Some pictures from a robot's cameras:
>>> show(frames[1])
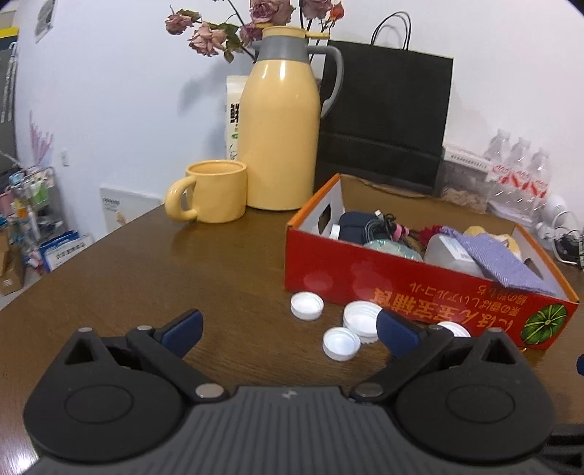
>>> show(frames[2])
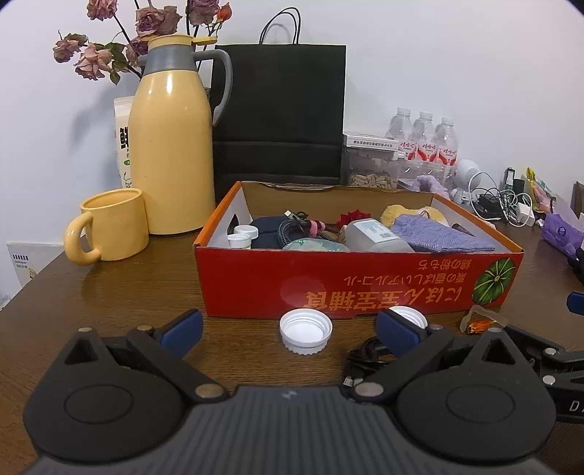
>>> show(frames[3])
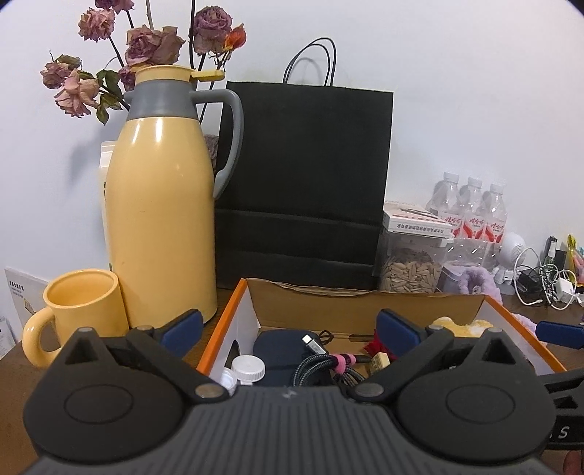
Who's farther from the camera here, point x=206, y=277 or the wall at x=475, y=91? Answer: the wall at x=475, y=91
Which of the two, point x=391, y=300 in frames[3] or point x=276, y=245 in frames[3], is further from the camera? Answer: point x=276, y=245 in frames[3]
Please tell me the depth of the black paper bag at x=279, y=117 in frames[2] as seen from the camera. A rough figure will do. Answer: 47 centimeters
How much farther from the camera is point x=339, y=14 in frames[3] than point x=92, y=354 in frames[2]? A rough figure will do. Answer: 31 centimeters
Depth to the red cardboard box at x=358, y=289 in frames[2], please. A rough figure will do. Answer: 22 centimeters
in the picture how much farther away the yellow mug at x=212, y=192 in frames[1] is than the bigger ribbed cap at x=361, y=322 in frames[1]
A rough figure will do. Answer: 15 centimeters
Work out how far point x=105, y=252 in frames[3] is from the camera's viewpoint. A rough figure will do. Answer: 55 centimeters
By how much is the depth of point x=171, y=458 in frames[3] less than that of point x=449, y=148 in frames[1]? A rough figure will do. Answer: 37 centimeters
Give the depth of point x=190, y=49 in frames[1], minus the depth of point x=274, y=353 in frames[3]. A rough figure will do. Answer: 36 centimeters
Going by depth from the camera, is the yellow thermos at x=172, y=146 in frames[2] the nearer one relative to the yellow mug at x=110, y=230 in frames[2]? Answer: no
